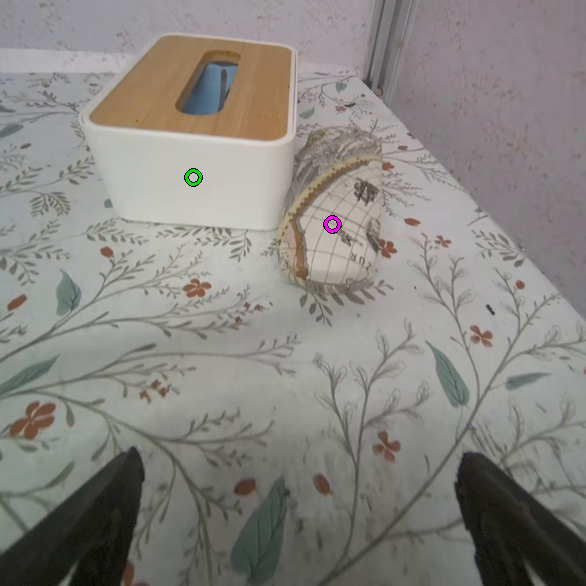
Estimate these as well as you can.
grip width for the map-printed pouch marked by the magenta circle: 6.0 cm
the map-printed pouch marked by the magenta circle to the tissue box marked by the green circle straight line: 8.8 cm
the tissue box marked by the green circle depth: 19.8 cm
